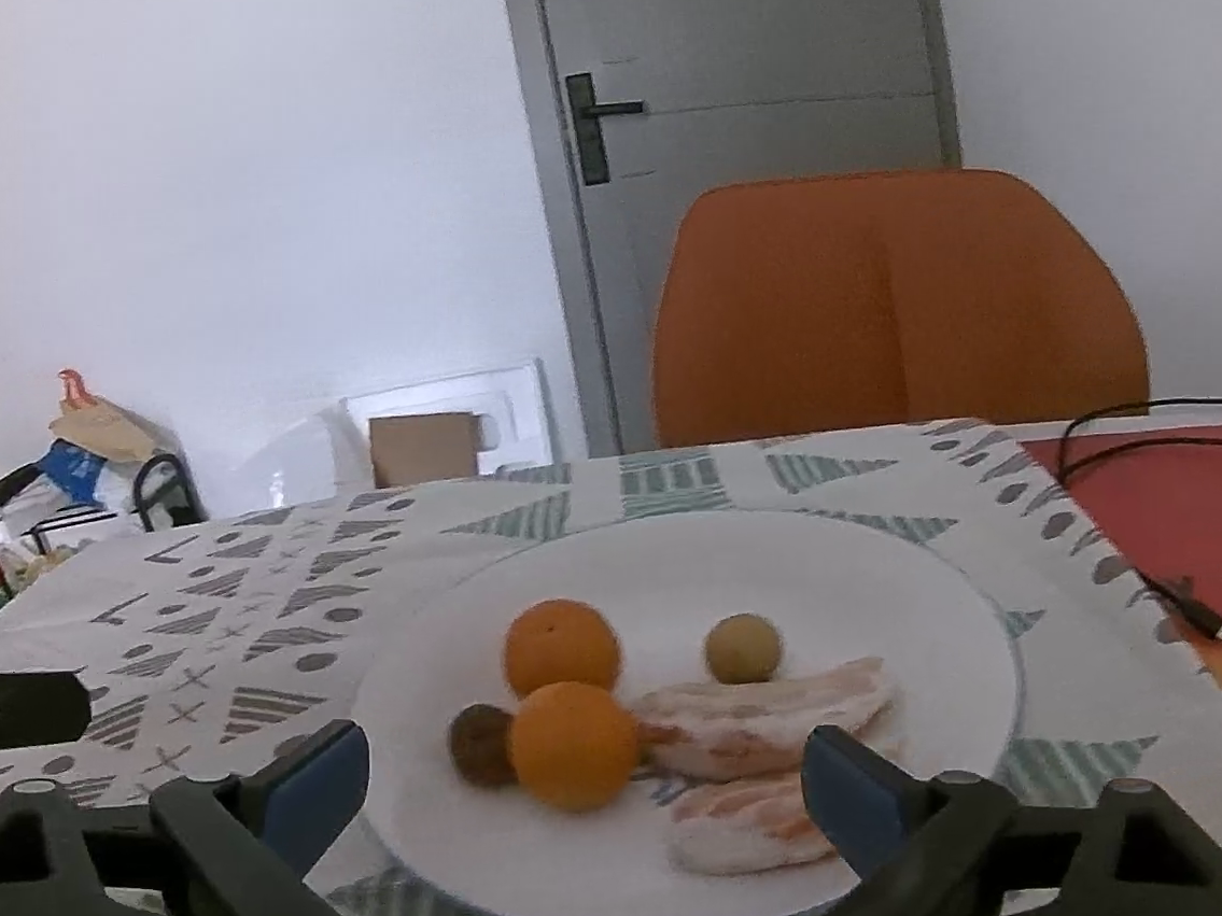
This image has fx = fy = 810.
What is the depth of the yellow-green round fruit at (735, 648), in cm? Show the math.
True size ≈ 2.7 cm
Edges: (703, 651), (783, 646)
Size in pixels = √((783 - 703)² + (651 - 646)²) = 80 px
Depth = focal length × true size / size in pixels = 810 × 2.7 / 80 = 27.3 cm
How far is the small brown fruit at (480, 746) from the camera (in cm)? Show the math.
True size ≈ 2.7 cm
Edges: (478, 704), (482, 788)
Size in pixels = √((482 - 478)² + (788 - 704)²) = 84 px
Depth = focal length × true size / size in pixels = 810 × 2.7 / 84 = 26.0 cm
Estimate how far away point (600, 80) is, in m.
1.42
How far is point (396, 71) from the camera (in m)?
1.43
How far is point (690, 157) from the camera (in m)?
1.48
